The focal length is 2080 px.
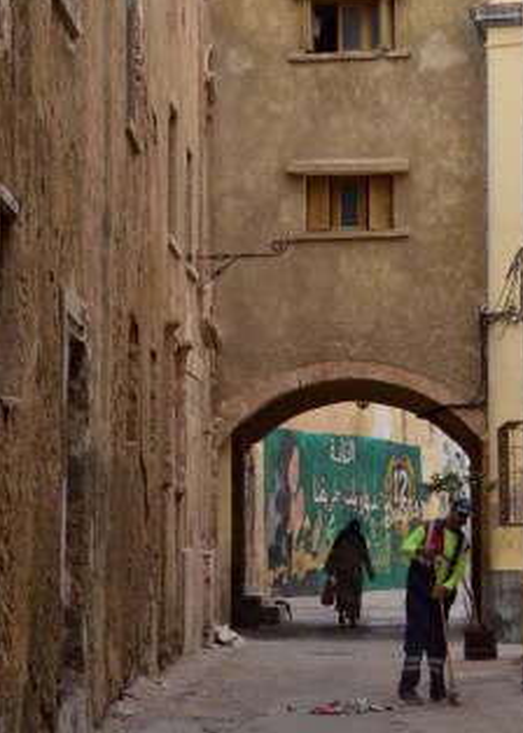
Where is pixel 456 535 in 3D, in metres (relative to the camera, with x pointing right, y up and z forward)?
(1.52, -1.32, 16.22)

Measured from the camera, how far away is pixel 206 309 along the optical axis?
2509cm

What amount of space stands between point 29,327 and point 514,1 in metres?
17.3

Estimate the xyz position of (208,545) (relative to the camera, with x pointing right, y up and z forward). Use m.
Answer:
(-0.62, -2.12, 24.85)

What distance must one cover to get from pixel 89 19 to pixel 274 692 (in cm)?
704

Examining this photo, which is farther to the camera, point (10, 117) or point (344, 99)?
point (344, 99)

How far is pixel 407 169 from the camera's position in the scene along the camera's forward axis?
27.3 metres

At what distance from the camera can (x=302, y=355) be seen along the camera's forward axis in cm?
2732

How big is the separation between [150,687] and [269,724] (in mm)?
2071

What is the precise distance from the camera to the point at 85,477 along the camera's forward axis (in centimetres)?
1339

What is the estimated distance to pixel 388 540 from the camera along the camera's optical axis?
54.0 metres

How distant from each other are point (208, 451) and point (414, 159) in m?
4.91

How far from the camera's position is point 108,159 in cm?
1447

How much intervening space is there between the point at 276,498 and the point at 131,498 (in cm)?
2980

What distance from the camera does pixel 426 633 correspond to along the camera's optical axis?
1622 cm

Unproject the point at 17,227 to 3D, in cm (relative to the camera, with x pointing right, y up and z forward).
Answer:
(-123, 70, 1053)

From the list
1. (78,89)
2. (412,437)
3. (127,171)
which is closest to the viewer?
(78,89)

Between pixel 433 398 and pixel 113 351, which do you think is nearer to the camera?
pixel 113 351

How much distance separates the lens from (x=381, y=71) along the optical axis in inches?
1084

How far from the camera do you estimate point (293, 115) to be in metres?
27.5

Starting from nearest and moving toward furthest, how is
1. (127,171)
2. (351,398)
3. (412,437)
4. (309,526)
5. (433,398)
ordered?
(127,171) < (433,398) < (351,398) < (309,526) < (412,437)

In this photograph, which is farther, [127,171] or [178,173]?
[178,173]

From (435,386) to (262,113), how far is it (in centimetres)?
429
